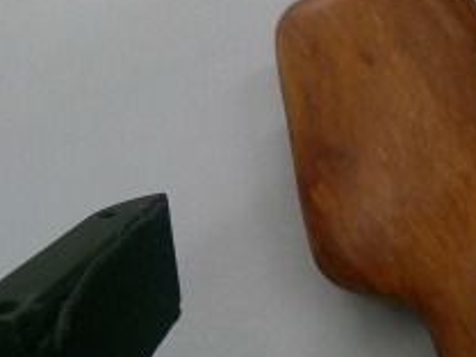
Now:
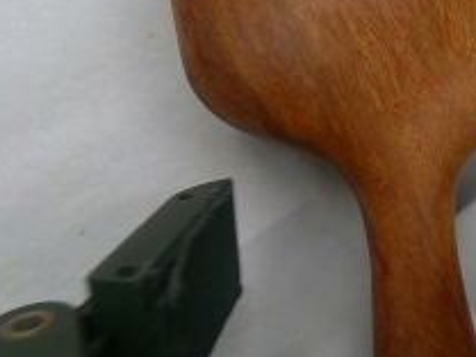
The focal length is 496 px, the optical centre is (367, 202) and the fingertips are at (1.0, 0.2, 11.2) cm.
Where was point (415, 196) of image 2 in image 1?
[463, 321]
